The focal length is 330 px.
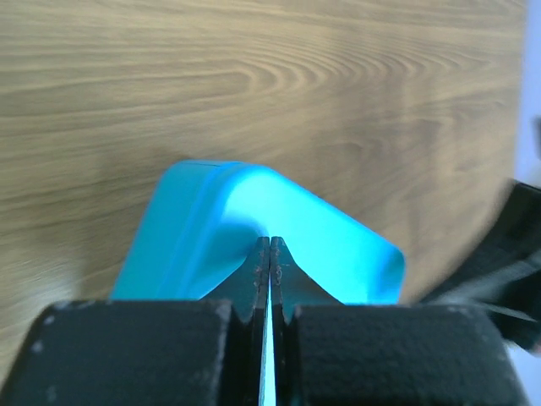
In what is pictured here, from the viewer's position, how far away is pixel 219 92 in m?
0.206

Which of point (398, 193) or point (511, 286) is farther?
point (398, 193)

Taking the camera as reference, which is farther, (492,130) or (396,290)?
(492,130)

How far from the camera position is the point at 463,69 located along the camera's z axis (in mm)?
420

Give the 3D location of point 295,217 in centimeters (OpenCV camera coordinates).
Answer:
(1.2, 0.8, 16.5)

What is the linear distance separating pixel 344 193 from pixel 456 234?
269mm

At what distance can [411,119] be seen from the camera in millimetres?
353

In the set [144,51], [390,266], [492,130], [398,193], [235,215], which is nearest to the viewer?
[235,215]

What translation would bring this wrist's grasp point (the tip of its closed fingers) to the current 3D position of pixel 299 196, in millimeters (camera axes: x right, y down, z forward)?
(15, -20, 15)

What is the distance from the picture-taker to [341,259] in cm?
19.4

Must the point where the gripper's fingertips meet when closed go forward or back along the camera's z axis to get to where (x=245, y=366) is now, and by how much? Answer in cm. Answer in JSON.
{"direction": "back", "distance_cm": 9.4}

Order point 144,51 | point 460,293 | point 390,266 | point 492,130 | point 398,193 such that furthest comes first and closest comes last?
point 492,130 → point 398,193 → point 390,266 → point 460,293 → point 144,51

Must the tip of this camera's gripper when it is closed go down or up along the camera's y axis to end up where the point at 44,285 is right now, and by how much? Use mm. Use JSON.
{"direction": "down", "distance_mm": 23}

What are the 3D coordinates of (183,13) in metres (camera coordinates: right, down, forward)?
(-0.050, -0.106, 0.186)

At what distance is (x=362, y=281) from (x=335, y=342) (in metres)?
0.191

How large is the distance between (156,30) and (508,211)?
243 millimetres

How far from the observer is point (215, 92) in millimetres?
205

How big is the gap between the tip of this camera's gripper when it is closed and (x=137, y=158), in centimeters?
8.8

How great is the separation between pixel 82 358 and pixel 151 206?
15.7 centimetres

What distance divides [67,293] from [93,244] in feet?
0.090

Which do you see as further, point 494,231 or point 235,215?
point 494,231

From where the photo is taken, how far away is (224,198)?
0.457 ft

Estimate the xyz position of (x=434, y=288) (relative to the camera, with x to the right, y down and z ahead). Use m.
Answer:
(0.105, 0.056, 0.212)

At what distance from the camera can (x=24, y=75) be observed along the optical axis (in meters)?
0.145

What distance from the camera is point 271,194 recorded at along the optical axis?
153 mm

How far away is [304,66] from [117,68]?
0.443 ft

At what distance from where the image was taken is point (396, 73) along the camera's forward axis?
32.5 centimetres
